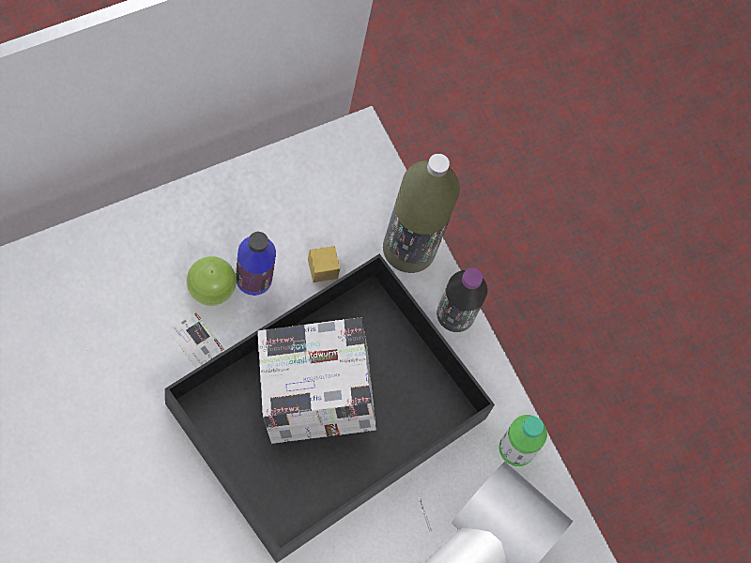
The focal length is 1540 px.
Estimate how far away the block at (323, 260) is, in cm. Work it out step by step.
Real size ~ 5.2 cm
Endpoints: (321, 247), (326, 280)
Size in pixels = sqrt((326 - 321)**2 + (280 - 247)**2) = 33 px
Distance = focal length * real size / size in pixels = 1540 * 5.2 / 33 = 242.7 cm
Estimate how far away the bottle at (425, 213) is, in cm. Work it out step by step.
Real size ~ 8.5 cm
Endpoints: (394, 204), (448, 221)
Size in pixels = sqrt((448 - 394)**2 + (221 - 204)**2) = 57 px
Distance = focal length * real size / size in pixels = 1540 * 8.5 / 57 = 229.6 cm
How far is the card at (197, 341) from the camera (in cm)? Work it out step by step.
Real size ~ 7.5 cm
Endpoints: (182, 321), (210, 359)
Size in pixels = sqrt((210 - 182)**2 + (359 - 321)**2) = 47 px
Distance = focal length * real size / size in pixels = 1540 * 7.5 / 47 = 245.7 cm
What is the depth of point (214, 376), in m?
2.390
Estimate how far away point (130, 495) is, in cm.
230.7
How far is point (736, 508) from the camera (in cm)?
316.5
